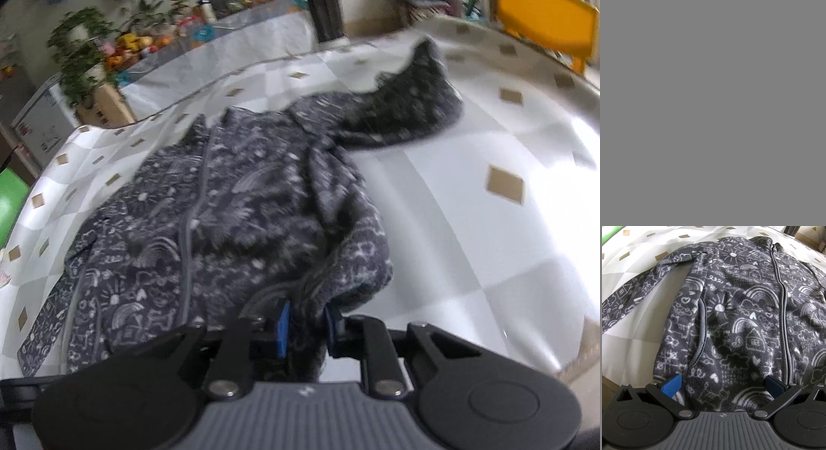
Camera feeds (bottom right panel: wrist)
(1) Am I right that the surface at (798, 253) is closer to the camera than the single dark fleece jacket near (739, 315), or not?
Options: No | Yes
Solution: No
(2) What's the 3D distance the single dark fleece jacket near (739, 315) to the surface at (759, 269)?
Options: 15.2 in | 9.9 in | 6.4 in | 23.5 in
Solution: 6.4 in
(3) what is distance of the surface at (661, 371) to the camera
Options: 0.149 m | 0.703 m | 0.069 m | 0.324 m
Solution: 0.149 m
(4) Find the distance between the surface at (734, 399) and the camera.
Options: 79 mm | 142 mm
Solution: 142 mm
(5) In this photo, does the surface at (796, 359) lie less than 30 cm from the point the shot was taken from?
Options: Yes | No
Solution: Yes
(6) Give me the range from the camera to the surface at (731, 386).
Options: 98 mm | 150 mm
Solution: 150 mm
